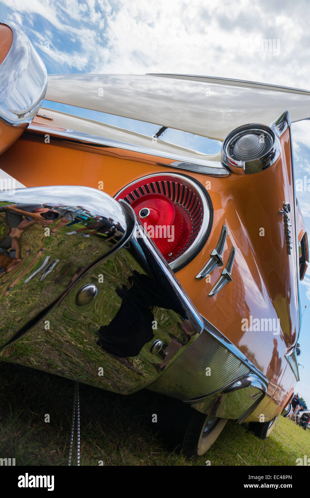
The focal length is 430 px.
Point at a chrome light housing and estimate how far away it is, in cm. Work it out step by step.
Pixel: (250, 149)
Endpoints: (222, 159), (278, 138)
Size in the image = √((278 - 222)² + (159 - 138)²) = 60 px
Real size ≈ 13.9 cm
Distance = focal length × real size / size in the image = 430 × 13.9 / 60 = 99.6 cm
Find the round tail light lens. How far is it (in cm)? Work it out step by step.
Pixel: (172, 214)
Endpoints: (144, 177), (198, 251)
Size in the image = √((198 - 144)² + (251 - 177)²) = 92 px
Real size ≈ 20.2 cm
Distance = focal length × real size / size in the image = 430 × 20.2 / 92 = 94.4 cm
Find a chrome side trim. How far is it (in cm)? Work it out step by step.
Pixel: (136, 149)
Endpoints: (30, 127), (229, 173)
Size in the image = √((229 - 30)² + (173 - 127)²) = 204 px
Real size ≈ 49.1 cm
Distance = focal length × real size / size in the image = 430 × 49.1 / 204 = 103.5 cm
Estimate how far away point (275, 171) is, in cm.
100.9
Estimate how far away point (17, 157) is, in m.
1.031
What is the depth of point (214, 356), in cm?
86.6
